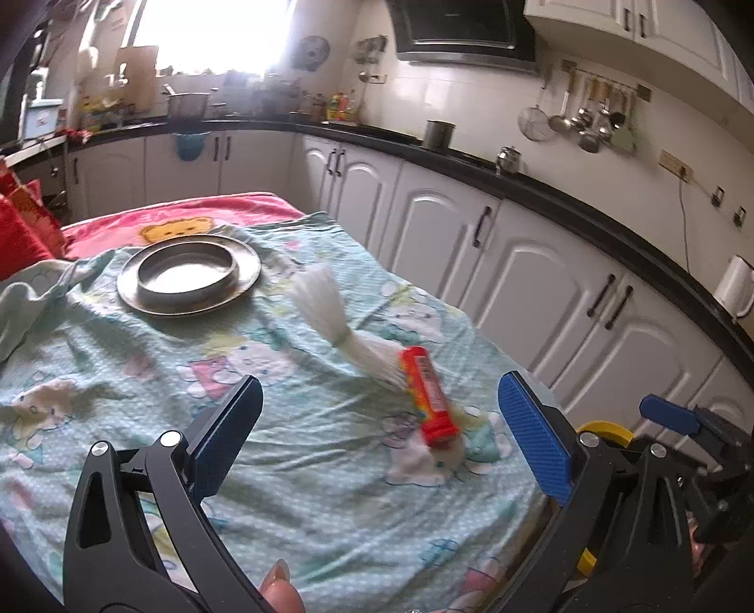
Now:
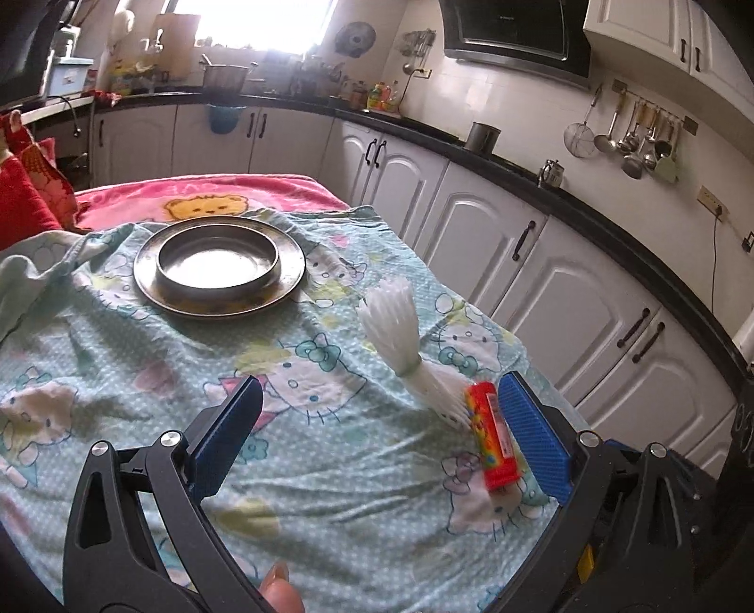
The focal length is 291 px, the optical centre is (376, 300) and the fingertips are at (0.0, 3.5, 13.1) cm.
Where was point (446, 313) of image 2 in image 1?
[390, 296]
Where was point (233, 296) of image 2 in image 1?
[200, 298]
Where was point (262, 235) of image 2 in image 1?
[223, 247]
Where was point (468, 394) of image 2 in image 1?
[400, 359]
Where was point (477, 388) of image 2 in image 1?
[408, 352]
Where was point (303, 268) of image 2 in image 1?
[259, 271]
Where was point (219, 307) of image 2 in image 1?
[188, 307]
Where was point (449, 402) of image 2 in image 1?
[382, 367]
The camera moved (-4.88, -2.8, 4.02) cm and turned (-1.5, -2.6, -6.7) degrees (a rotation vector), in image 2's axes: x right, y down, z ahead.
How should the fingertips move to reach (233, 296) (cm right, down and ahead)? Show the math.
Same point in image 1: (200, 298)
Lens distortion: too large to triangulate
Estimated depth: about 24.0 cm
Right of the camera: about -12.9 cm
Down from the camera: about -0.3 cm
From the fingertips = (right, down, depth) - fingertips = (-12.9, -0.3, 24.0) - (0.0, 3.5, 13.1) = (-12.9, -3.8, 10.9) cm
Between the fingers? no
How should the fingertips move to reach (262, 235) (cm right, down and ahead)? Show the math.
Same point in image 1: (223, 247)
Lens distortion: too large to triangulate
Estimated depth: about 32.4 cm
Right of the camera: about -13.7 cm
Down from the camera: about -7.8 cm
From the fingertips = (right, down, depth) - fingertips = (-13.7, -7.8, 32.4) - (0.0, 3.5, 13.1) = (-13.7, -11.3, 19.3) cm
Between the fingers? no
